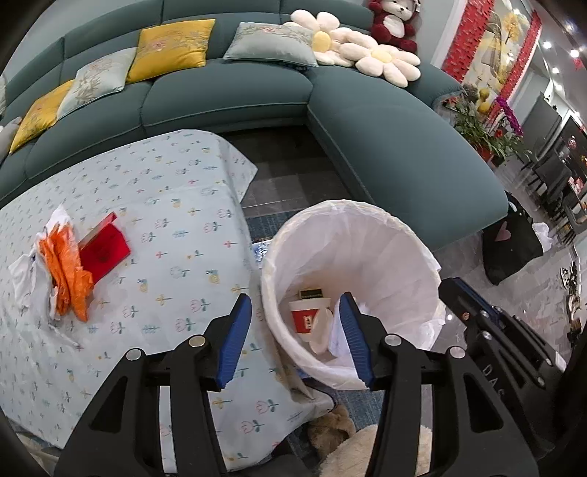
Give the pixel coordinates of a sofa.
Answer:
[385,147]

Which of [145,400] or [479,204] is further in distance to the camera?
[479,204]

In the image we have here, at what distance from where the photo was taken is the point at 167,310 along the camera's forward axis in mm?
225

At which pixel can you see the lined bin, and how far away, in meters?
(367, 235), 0.359 meters

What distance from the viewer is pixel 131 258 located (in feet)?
0.815

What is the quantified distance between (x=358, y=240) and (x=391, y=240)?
0.057 m

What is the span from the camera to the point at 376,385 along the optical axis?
0.063 metres

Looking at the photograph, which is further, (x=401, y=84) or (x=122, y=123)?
(x=401, y=84)

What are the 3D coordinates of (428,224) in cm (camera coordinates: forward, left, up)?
(48.0, -32.6, 3.5)

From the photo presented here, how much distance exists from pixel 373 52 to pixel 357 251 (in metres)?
1.322

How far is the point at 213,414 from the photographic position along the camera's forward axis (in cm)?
17.3

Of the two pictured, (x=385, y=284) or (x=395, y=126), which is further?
(x=395, y=126)

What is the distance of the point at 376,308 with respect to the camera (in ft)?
1.328

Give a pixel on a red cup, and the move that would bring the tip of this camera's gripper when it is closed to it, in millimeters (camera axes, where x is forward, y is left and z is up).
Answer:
(306,320), offset (286, -24, -123)

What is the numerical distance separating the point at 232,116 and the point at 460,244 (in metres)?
1.266

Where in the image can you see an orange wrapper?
(68, 272)

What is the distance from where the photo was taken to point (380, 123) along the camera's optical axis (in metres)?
0.626

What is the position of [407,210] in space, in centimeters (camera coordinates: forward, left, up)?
(50.0, -27.5, 7.0)

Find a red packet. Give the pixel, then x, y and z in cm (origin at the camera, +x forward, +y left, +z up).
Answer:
[105,253], at (23.8, 26.9, -2.2)

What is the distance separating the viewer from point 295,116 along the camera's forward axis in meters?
0.880

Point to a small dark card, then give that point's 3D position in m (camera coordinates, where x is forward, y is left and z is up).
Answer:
(311,292), at (0.484, -0.037, -0.119)

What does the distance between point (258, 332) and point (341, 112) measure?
72.7 cm

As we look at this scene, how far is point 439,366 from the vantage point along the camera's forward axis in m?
0.063
